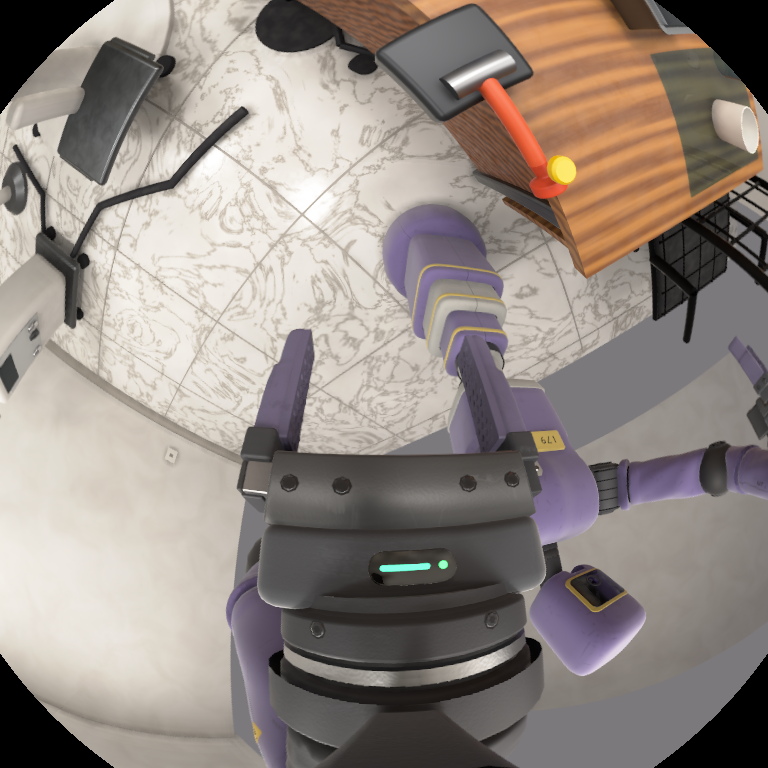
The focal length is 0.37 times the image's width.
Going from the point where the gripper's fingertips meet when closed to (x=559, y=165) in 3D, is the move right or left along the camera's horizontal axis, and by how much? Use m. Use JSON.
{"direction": "right", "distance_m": 0.189}

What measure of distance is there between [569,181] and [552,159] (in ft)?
0.10

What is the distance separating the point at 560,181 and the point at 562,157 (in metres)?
0.03

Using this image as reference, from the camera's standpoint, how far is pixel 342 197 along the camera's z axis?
96.8 cm

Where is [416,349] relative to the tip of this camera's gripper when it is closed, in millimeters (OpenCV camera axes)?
(186, -181, 1490)

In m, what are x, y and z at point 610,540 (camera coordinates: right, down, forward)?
(2.461, 1.701, 2.035)

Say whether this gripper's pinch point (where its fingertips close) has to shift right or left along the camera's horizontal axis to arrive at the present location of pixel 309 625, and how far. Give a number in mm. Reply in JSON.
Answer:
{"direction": "left", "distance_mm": 16}

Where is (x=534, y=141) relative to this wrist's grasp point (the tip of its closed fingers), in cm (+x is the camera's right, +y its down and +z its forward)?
(18.1, -27.8, 9.0)

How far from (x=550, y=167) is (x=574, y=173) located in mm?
31

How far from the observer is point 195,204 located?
88.5 cm

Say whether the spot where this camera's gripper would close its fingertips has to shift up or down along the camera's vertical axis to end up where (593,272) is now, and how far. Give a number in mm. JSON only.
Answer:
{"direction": "up", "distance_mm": 214}

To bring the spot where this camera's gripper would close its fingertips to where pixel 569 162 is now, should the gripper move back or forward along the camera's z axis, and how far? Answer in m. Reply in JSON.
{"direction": "forward", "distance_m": 0.065}

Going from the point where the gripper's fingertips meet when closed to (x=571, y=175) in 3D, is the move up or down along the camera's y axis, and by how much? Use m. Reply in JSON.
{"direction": "up", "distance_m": 0.215}

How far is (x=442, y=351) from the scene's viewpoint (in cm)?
74.2

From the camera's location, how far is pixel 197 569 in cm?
167.8

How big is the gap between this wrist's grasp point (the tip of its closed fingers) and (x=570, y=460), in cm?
41.4

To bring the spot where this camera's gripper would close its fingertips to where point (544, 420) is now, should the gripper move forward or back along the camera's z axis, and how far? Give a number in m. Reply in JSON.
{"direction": "forward", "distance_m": 0.319}

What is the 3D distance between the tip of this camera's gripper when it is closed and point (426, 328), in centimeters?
70.3

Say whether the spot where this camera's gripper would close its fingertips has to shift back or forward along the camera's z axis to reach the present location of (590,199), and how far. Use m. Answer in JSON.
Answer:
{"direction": "forward", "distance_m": 0.201}

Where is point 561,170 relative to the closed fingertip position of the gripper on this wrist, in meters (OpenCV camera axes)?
(0.193, -0.216, 0.075)
